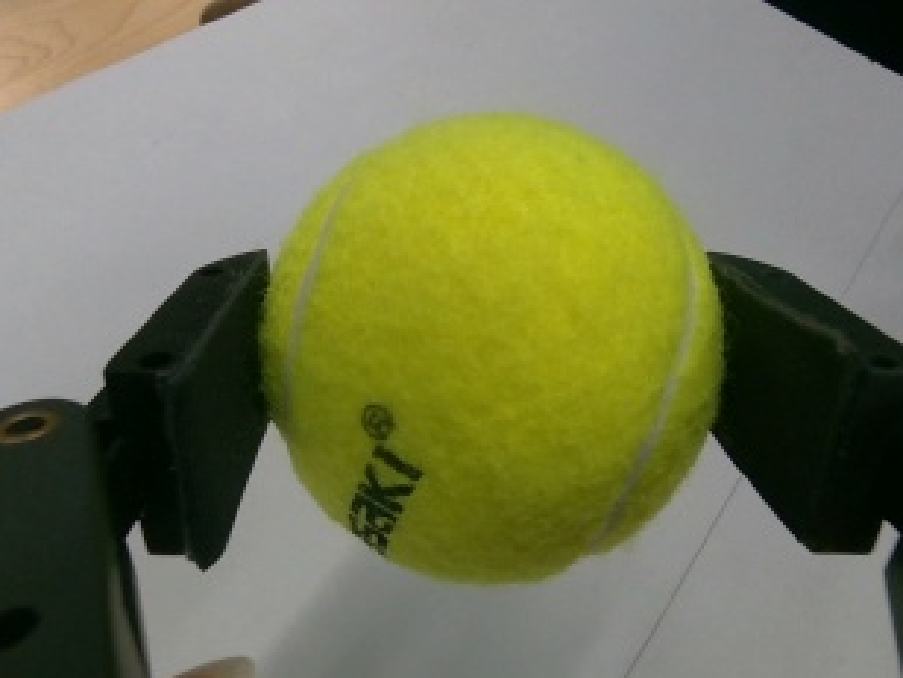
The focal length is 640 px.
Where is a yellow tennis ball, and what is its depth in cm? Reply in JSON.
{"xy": [491, 344], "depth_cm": 6.0}
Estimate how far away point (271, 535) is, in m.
0.18
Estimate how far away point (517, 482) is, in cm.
6.4
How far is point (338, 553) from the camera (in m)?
0.18
